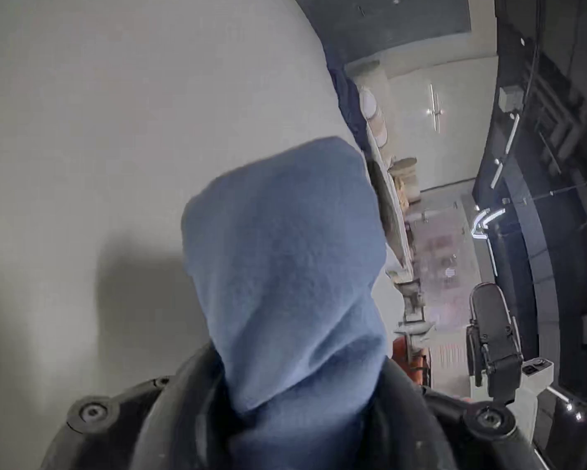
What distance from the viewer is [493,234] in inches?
153.62

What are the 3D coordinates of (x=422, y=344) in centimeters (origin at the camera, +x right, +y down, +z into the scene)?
(216.7, 186.4, 333.6)

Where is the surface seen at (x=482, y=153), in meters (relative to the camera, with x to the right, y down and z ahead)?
(4.116, -1.740, 3.839)

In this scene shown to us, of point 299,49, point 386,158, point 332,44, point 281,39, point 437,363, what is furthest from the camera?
point 437,363

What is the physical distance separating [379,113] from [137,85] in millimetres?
3207

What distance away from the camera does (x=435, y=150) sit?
393.6cm

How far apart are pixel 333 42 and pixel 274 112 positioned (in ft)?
9.644

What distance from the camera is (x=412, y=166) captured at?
13.931 ft

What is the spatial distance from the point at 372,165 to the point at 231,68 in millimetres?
2036

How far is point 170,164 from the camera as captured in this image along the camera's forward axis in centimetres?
13.1

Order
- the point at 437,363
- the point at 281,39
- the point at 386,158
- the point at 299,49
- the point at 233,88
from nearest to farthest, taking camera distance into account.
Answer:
1. the point at 233,88
2. the point at 281,39
3. the point at 299,49
4. the point at 386,158
5. the point at 437,363

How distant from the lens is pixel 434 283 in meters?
5.113

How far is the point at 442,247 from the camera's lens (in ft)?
17.197

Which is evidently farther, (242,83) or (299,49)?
(299,49)

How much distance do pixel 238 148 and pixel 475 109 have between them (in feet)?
14.946

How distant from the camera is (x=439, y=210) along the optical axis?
5.550m

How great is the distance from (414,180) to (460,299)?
3041mm

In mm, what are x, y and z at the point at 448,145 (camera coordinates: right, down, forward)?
(3029, -1739, 3743)

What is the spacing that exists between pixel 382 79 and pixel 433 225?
434.5cm

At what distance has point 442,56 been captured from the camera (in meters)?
2.108

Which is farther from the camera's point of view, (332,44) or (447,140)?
(447,140)

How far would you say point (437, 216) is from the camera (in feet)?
17.987

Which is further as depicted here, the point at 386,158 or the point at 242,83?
the point at 386,158
